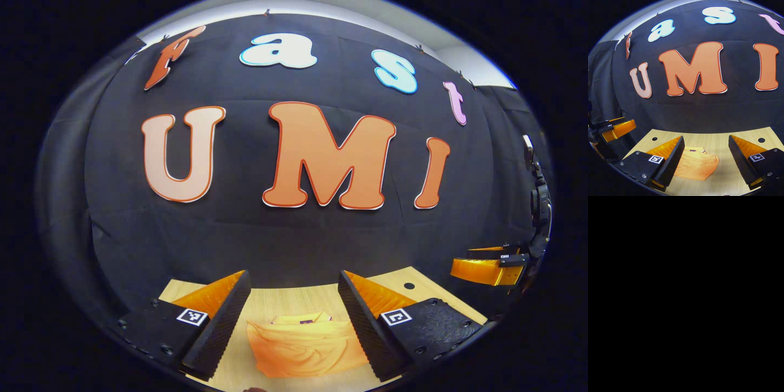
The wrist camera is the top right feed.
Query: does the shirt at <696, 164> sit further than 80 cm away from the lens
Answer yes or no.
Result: no
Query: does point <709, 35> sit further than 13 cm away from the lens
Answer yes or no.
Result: yes
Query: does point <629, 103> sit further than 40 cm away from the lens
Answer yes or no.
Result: yes
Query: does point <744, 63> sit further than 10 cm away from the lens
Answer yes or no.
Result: yes
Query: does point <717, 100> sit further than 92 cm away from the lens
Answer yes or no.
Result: no
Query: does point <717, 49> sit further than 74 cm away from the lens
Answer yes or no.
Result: no
